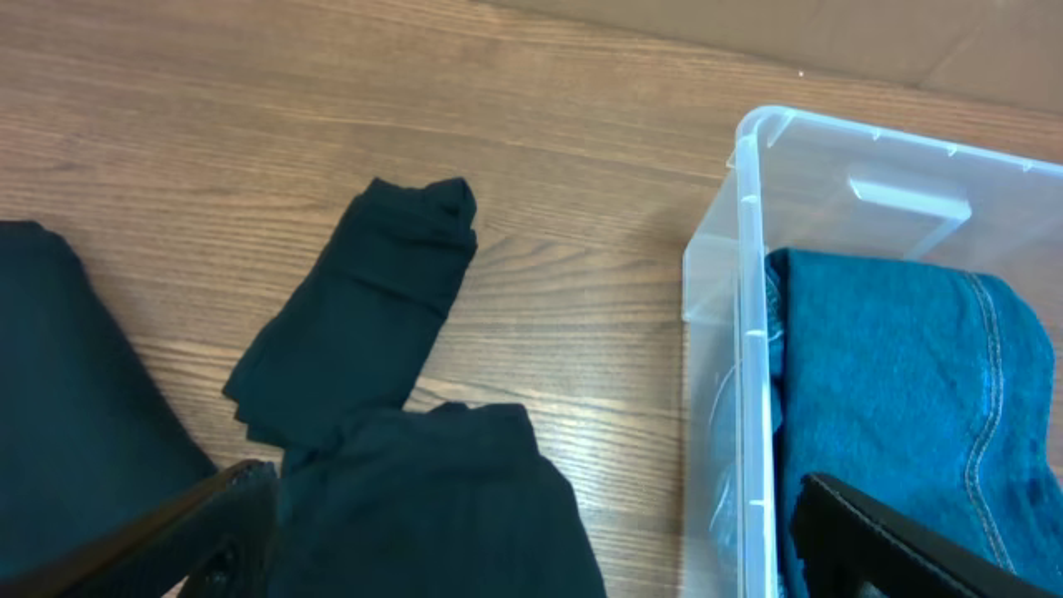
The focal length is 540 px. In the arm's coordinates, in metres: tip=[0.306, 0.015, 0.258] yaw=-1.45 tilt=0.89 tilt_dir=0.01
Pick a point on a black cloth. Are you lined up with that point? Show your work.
Black cloth: pixel (102, 457)
Where the gripper would land if lowered straight down: (474, 526)
Offset right in the image ≈ -0.198 m
Offset up in the image ≈ 0.030 m
Image right, in the arm's axes = (cos(yaw), sin(yaw)) = (cos(-1.45), sin(-1.45)) = (0.121, -0.993)
Image up, in the arm's axes = (-sin(yaw), cos(yaw)) = (0.993, 0.121)
Move = offset right · image right + offset up · image up = -0.198 · (0.121, -0.993) + 0.030 · (0.993, 0.121) = (0.006, 0.200) m
Target = tip + move = (0.306, 0.015) + (0.006, 0.200) = (0.312, 0.215) m
Distance to move = √(0.006² + 0.200²) = 0.200 m
Lined up (within 0.02 m)? 0.200 ≥ 0.02, so no
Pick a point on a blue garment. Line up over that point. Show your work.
Blue garment: pixel (914, 348)
Where the gripper would land if lowered straight down: (474, 526)
Offset right in the image ≈ 0.279 m
Offset up in the image ≈ 0.109 m
Image right, in the arm's axes = (cos(yaw), sin(yaw)) = (cos(-1.45), sin(-1.45)) = (0.121, -0.993)
Image up, in the arm's axes = (-sin(yaw), cos(yaw)) = (0.993, 0.121)
Move = offset right · image right + offset up · image up = 0.279 · (0.121, -0.993) + 0.109 · (0.993, 0.121) = (0.142, -0.264) m
Target = tip + move = (0.306, 0.015) + (0.142, -0.264) = (0.448, -0.249) m
Distance to move = √(0.142² + (-0.264)²) = 0.300 m
Lined up before the move (within 0.02 m)? 0.300 ≥ 0.02, so no
